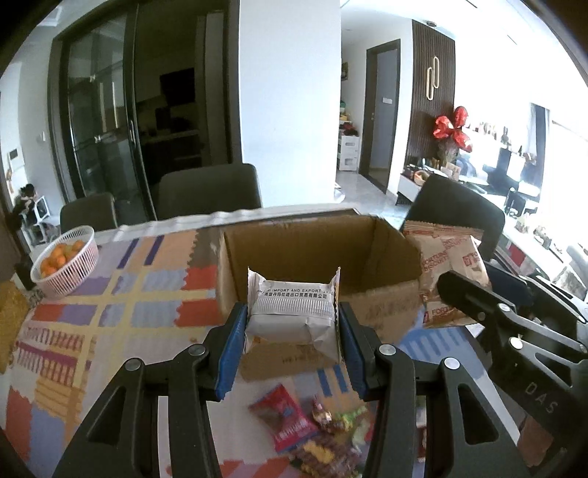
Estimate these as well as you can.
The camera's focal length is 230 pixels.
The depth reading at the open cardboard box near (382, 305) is 207 mm.
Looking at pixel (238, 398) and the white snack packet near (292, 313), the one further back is pixel (238, 398).
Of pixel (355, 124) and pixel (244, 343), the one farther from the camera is pixel (355, 124).
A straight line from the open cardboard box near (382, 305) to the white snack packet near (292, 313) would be 139 mm long.
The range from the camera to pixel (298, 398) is 244 mm.
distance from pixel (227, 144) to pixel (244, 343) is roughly 1409 mm
